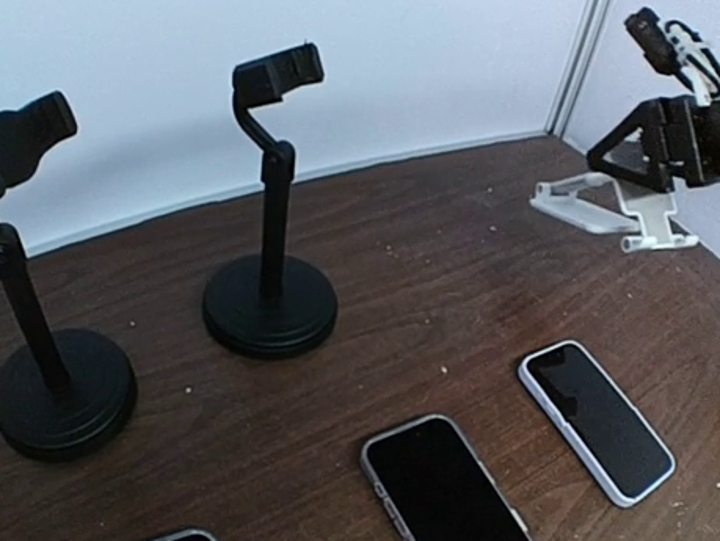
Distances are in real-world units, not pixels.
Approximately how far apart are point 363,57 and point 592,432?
46.3 cm

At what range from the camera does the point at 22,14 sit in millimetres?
345

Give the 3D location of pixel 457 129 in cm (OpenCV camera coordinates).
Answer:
(14.3, -20.8, 75.0)

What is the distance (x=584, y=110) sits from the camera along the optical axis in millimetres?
838

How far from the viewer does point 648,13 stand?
33.6cm

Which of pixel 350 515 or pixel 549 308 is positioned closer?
pixel 350 515

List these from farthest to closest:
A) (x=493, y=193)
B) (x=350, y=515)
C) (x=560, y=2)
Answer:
1. (x=560, y=2)
2. (x=493, y=193)
3. (x=350, y=515)

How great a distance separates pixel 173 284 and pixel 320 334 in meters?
0.141

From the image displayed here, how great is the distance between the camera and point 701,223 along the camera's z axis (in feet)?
2.257

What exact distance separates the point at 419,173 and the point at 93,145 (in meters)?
0.383

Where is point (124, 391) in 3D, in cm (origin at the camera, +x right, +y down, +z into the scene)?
(-16.4, 8.2, 33.6)

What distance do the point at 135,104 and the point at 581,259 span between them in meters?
0.501

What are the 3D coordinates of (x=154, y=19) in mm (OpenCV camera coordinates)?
(-183, -232, 421)

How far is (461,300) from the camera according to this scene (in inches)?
19.03

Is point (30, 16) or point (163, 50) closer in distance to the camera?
point (30, 16)

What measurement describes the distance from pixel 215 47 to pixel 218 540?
17.02 inches

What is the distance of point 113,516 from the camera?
0.281 metres

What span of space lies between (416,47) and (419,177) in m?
0.165

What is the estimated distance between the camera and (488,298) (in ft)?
1.614

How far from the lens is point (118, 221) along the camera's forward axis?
0.504 m

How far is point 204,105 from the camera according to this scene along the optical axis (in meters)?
0.507

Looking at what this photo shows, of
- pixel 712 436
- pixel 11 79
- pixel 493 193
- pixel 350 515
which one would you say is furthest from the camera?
pixel 493 193

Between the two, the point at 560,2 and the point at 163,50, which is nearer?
the point at 163,50
